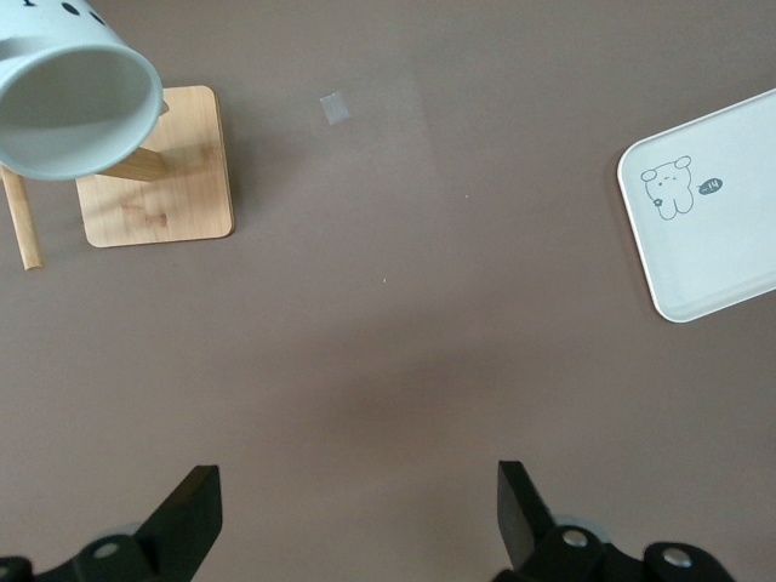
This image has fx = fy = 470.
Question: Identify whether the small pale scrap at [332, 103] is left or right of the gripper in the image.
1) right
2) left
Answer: 2)

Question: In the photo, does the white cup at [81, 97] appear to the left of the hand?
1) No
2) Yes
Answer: 2)

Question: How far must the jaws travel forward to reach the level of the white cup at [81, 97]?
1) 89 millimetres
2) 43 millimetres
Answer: 1)

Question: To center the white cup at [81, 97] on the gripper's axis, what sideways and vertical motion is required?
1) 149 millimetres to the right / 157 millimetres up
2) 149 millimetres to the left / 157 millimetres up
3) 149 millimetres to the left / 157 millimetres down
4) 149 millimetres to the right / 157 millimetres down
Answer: 2)

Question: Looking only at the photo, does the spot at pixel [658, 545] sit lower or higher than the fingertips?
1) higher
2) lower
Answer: 2)

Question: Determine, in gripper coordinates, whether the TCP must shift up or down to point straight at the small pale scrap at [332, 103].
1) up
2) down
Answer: 1)

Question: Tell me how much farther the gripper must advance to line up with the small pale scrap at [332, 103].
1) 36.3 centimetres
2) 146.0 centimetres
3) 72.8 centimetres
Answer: 1)

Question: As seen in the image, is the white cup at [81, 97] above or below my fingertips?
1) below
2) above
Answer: 2)

